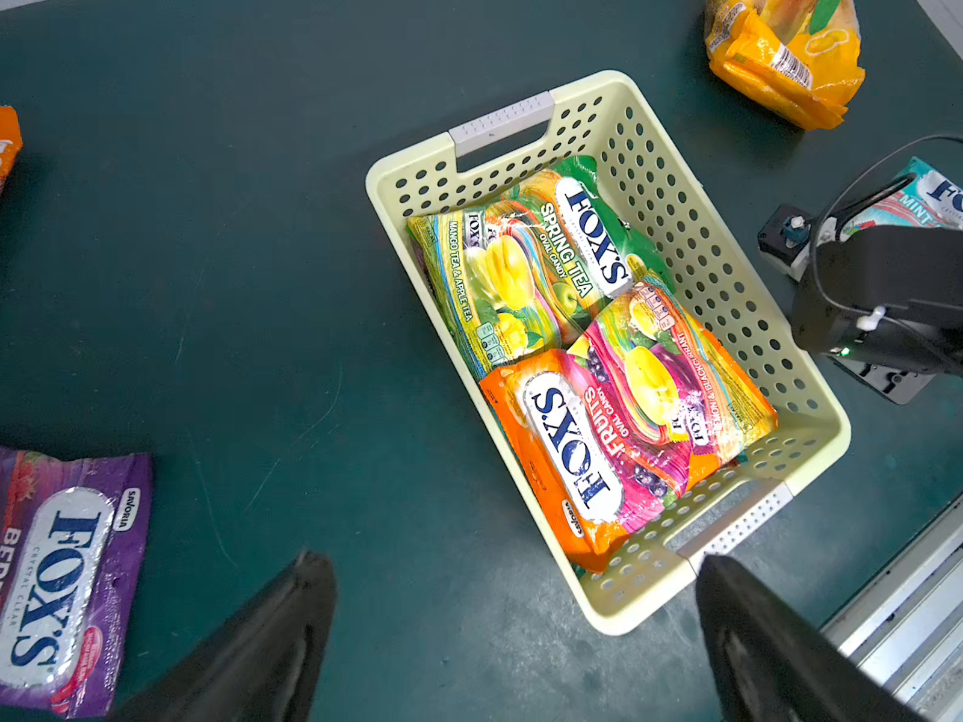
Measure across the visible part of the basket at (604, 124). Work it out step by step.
Physical size: about 29.6 cm
Edge pixels: (502, 108), (732, 548)
Apparent size = sqrt((732 - 502)^2 + (548 - 108)^2) = 496 px
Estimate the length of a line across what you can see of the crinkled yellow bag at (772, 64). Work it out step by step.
Physical size: about 13.4 cm
Edge pixels: (709, 64), (857, 64)
Apparent size = 857 - 709 = 148 px
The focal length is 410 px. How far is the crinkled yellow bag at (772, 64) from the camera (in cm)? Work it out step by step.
Distance = focal length * physical size / apparent size = 410 * 13.4 / 148 = 37.1 cm
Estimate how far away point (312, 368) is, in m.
0.30
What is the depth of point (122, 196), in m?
0.30
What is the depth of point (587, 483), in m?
0.25
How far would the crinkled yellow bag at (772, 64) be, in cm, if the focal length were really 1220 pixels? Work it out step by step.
Distance = focal length * physical size / apparent size = 1220 * 13.4 / 148 = 110.5 cm
